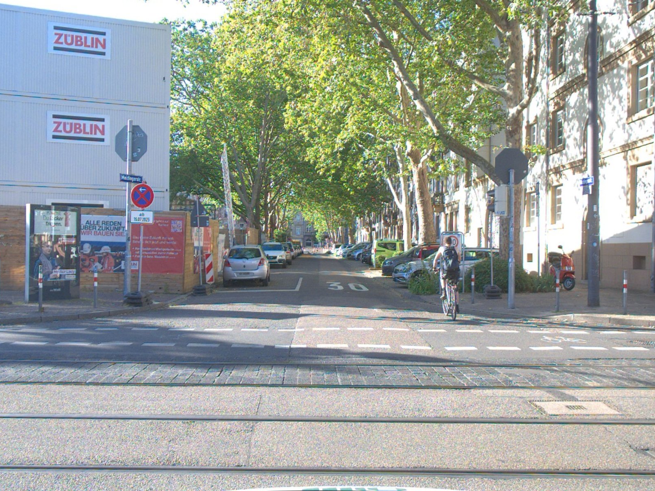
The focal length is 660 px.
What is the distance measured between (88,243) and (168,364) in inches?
513

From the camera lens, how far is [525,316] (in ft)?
51.8

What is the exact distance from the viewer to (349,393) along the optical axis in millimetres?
7266

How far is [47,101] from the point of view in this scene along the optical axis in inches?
859

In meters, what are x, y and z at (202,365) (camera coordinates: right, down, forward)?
(-1.68, 1.55, 8.90)

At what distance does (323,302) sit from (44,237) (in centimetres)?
741

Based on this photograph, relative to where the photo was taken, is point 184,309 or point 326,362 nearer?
point 326,362

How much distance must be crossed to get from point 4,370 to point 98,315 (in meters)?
6.31

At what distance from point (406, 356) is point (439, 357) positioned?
486 mm

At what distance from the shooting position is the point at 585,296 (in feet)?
61.1

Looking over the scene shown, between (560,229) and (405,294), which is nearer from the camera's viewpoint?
(405,294)

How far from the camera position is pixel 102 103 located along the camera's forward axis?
22.5m

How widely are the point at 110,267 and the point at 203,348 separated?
1177 centimetres

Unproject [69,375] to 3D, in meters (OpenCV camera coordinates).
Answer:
(-3.18, 1.52, 8.12)

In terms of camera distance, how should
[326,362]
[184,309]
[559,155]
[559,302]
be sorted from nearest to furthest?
[326,362] < [184,309] < [559,302] < [559,155]

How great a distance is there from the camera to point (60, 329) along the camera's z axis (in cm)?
1240

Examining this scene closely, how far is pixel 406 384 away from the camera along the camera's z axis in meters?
7.79

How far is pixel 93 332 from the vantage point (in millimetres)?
12148

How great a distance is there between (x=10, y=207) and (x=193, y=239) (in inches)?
232

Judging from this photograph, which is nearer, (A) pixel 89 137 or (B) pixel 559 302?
(B) pixel 559 302

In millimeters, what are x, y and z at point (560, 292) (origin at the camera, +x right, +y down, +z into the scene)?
(6894, 1320, 19690)

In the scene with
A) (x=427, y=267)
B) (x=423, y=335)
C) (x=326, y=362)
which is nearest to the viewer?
(x=326, y=362)

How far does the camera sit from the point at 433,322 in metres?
14.1
